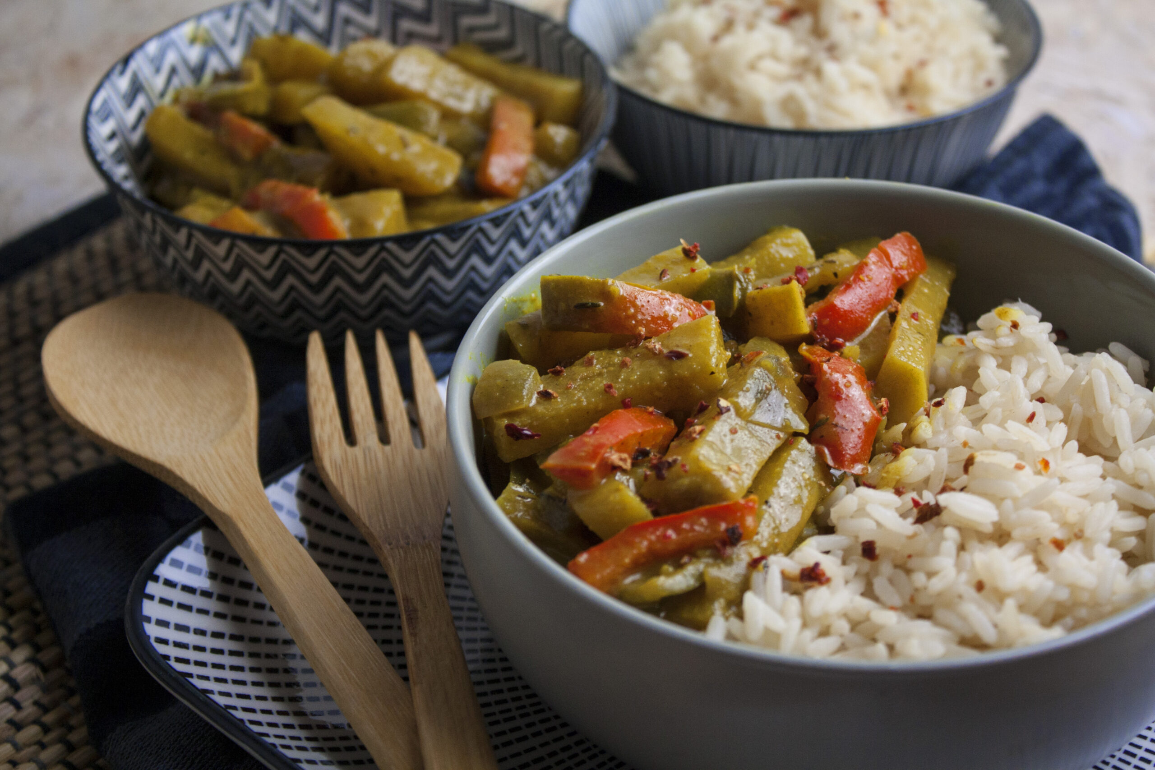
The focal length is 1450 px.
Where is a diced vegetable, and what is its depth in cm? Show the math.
Position in the image: (615, 383)
Edges: (492, 436), (723, 347)
Apparent size = sqrt((723 - 492)^2 + (436 - 347)^2) = 248 px
True size ≈ 5.3 cm
Depth = focal length * true size / apparent size = 1450 * 5.3 / 248 = 31.0 cm
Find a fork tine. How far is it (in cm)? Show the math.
Position in the image: (426, 396)
Edges: (413, 331), (438, 451)
Apparent size = sqrt((438 - 413)^2 + (451 - 331)^2) = 123 px
True size ≈ 3.1 cm
Depth = focal length * true size / apparent size = 1450 * 3.1 / 123 = 36.5 cm
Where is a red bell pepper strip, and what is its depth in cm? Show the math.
Position in the image: (664, 540)
Edges: (570, 570), (757, 510)
Apparent size = sqrt((757 - 570)^2 + (570 - 510)^2) = 196 px
True size ≈ 3.8 cm
Depth = focal length * true size / apparent size = 1450 * 3.8 / 196 = 28.1 cm
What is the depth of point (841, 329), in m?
0.331
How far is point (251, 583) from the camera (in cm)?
33.0
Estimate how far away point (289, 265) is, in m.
0.408
